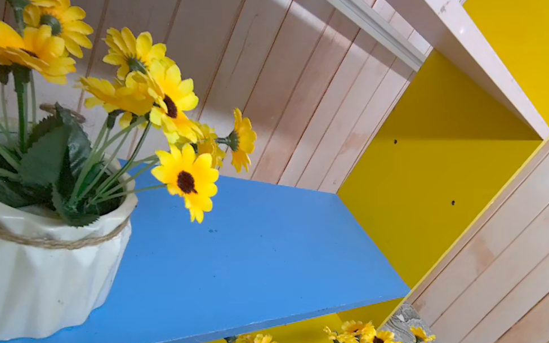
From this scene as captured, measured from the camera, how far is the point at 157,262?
0.325m

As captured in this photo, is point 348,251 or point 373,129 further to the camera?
point 373,129

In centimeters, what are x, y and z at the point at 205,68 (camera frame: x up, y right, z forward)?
(12.5, -8.4, 58.5)

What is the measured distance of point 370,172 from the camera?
56.9 centimetres

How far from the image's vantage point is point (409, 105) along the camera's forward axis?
533mm

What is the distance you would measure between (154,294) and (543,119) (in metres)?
0.397

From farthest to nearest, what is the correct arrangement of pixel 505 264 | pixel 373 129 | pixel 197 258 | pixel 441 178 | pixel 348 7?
pixel 373 129, pixel 505 264, pixel 348 7, pixel 441 178, pixel 197 258

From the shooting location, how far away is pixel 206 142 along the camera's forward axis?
0.262 metres

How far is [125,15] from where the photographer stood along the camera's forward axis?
0.510m

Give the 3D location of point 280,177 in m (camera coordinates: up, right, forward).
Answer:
(-0.015, 0.017, 0.779)

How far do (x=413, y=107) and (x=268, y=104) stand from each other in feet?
0.795

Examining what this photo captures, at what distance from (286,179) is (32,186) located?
0.580m

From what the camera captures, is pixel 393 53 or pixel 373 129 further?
pixel 373 129

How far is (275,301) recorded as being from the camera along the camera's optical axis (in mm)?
353

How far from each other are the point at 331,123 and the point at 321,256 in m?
0.366

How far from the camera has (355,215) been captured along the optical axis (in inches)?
22.89

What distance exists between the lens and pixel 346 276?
0.442 metres

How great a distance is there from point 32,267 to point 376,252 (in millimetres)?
416

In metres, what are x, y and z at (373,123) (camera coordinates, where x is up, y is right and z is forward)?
(0.096, 0.215, 0.820)

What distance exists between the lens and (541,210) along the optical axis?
25.73 inches

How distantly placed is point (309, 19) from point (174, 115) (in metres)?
0.463

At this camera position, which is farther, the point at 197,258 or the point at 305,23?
the point at 305,23

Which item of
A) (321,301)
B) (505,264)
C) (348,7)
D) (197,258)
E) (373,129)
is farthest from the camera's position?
(373,129)
